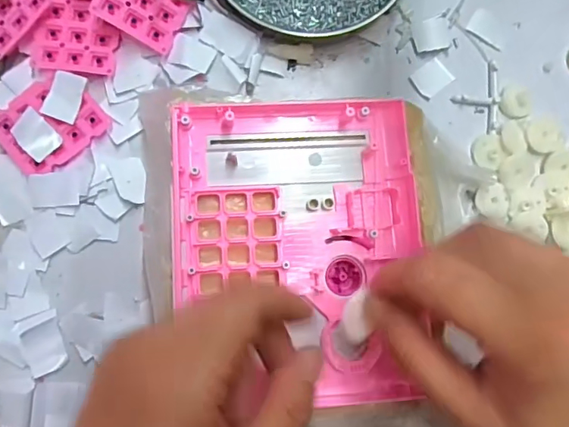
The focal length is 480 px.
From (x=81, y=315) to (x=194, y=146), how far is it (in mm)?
122

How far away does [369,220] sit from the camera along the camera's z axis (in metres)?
0.279

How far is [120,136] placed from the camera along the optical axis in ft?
0.968

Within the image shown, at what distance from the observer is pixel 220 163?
272 mm

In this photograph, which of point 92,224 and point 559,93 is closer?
point 92,224

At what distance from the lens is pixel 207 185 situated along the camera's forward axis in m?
0.270

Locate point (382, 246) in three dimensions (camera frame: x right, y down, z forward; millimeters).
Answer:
(55, 19, 277)

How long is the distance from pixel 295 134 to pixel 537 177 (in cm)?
16.3

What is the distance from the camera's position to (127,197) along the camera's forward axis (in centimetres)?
29.0

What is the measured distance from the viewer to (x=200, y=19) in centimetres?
29.7

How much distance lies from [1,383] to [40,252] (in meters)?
0.077

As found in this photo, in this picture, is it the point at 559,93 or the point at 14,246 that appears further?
the point at 559,93

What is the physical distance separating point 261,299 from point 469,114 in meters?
0.210

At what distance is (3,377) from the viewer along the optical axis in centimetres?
27.9

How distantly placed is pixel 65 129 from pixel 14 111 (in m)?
0.033

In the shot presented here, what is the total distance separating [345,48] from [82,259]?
21.4 cm

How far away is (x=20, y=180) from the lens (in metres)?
0.284

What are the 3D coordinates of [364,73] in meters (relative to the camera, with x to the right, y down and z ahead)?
(0.053, -0.093, 0.315)

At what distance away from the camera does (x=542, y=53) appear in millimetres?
326

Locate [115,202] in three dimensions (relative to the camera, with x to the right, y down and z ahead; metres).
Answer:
(-0.103, -0.007, 0.290)
